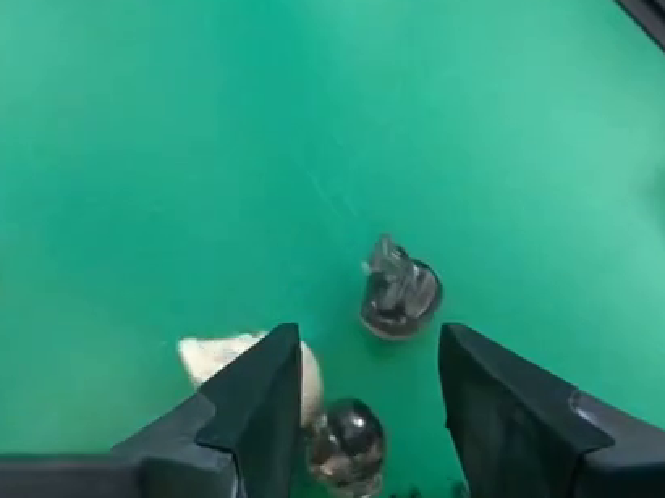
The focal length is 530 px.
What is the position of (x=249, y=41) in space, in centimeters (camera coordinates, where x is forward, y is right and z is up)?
(17.4, -2.8, 6.9)

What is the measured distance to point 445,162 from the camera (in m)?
0.158

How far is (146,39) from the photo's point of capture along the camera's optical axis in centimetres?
17.1

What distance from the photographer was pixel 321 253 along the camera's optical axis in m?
0.144

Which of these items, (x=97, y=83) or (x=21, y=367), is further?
(x=97, y=83)

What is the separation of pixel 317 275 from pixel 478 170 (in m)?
0.059

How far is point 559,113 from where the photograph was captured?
16.8 centimetres

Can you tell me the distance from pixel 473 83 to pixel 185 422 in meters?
0.146

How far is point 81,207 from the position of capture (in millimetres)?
145

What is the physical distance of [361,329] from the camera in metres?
0.134

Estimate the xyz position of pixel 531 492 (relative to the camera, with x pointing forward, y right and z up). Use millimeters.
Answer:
(69, 26, -32)

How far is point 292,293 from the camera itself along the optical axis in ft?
0.453

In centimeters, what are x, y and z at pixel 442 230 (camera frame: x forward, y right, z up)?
(14.8, 3.1, 0.5)

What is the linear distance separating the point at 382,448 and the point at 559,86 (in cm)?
13.0

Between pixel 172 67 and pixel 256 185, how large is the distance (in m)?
0.052

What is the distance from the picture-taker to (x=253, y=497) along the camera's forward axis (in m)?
0.065

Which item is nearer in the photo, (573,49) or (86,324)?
(86,324)

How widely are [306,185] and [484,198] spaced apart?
0.052 meters

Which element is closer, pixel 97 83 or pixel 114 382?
pixel 114 382

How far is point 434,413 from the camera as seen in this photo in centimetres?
12.6

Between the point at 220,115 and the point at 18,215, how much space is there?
0.064 metres
